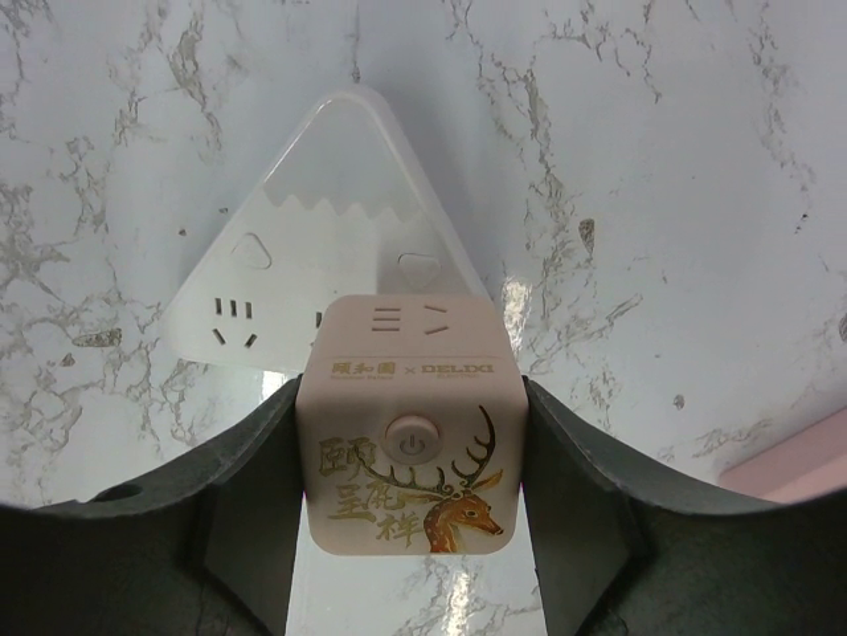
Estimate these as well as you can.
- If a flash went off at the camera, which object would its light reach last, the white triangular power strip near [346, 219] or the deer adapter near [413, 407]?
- The white triangular power strip
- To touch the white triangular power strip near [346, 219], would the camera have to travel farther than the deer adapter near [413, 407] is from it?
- Yes
